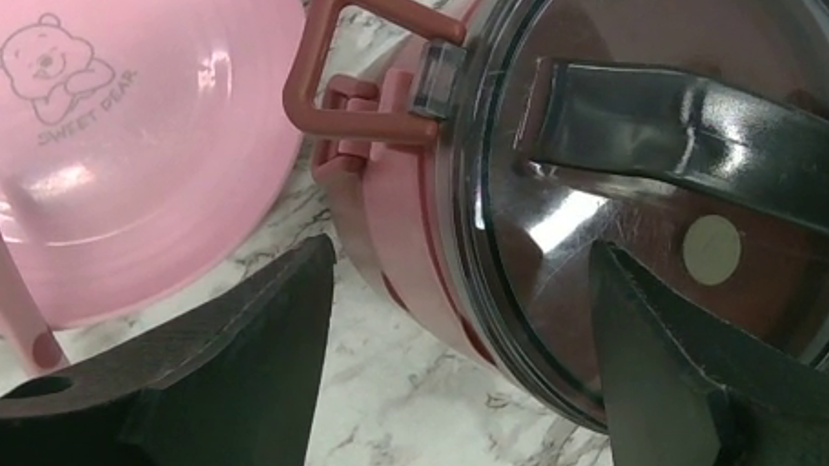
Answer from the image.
I need to move sideways to line up with the flat pink plate at (x=88, y=48), and the move is 15.8 cm left.
Along where the gripper points, the separation between its tips and the flat pink plate at (x=88, y=48) is 14.1 cm.
